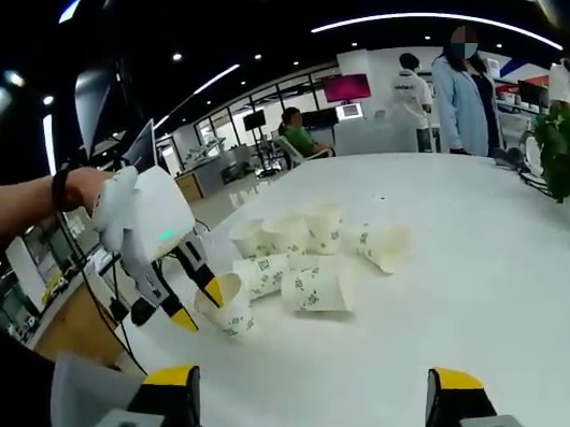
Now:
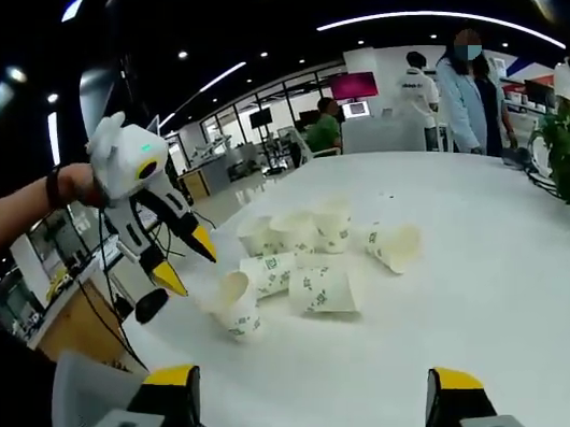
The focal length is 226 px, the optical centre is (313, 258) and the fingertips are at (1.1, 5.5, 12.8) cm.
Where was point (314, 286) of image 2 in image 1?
[305, 287]
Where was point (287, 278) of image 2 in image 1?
[279, 278]
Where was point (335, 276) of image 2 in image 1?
[325, 277]
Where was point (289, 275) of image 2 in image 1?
[282, 276]
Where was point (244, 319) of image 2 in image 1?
[238, 320]
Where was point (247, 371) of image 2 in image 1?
[242, 371]
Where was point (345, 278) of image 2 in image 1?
[336, 278]
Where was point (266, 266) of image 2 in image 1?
[259, 267]
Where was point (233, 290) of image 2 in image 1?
[227, 292]
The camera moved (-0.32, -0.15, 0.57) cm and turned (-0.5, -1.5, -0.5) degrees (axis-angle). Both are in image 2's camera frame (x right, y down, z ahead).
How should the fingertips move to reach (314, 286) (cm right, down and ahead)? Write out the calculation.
Same point in image 1: (305, 287)
Lens distortion: small
Without the rotation = (305, 287) rotated by (0.5, 1.5, 0.5) degrees = (311, 285)
Shift in x = 311 - 314 = -3 px, too small to triangulate
Depth by eye ~ 27.5 cm
Right of the camera = (x - centre x) * depth / focal length = (314 - 313) * 27.5 / 226 = 0.1 cm
Down from the camera = (y - centre y) * depth / focal length = (286 - 258) * 27.5 / 226 = 3.4 cm
Offset = (right, down, depth) - fingertips = (0.1, 3.4, 27.5) - (1.1, 5.5, 12.8) = (-1.0, -2.1, 14.7) cm
Is that point where the fingertips would close? no
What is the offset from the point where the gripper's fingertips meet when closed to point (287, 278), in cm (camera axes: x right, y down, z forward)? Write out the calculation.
Same point in image 1: (279, 278)
Lens distortion: small
Without the rotation = (279, 278) rotated by (0.5, 1.5, 0.5) degrees = (285, 276)
Shift in x = 285 - 287 = -2 px, too small to triangulate
Depth by eye ~ 33.3 cm
Right of the camera = (x - centre x) * depth / focal length = (287 - 313) * 33.3 / 226 = -3.8 cm
Down from the camera = (y - centre y) * depth / focal length = (278 - 258) * 33.3 / 226 = 2.9 cm
Offset = (right, down, depth) - fingertips = (-3.8, 2.9, 33.3) - (1.1, 5.5, 12.8) = (-4.9, -2.6, 20.5) cm
Is that point where the fingertips would close? no
